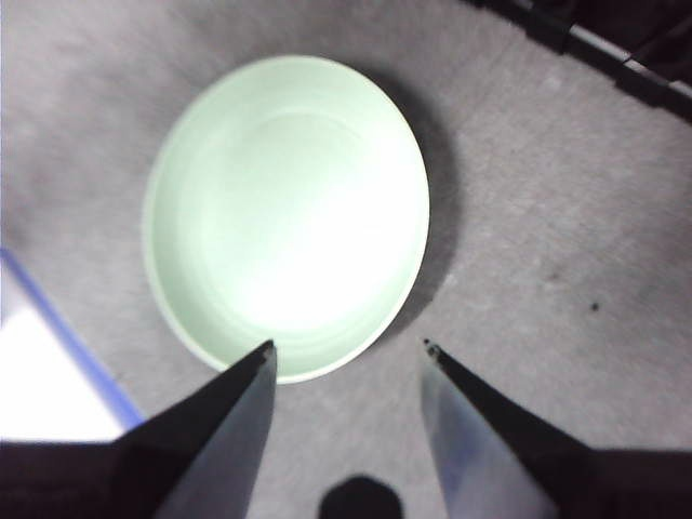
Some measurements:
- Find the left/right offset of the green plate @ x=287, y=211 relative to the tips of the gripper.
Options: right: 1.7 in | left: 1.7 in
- left: 1.7 in
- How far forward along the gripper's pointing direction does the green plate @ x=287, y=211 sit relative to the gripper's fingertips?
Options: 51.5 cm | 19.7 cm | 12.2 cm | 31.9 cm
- 19.7 cm
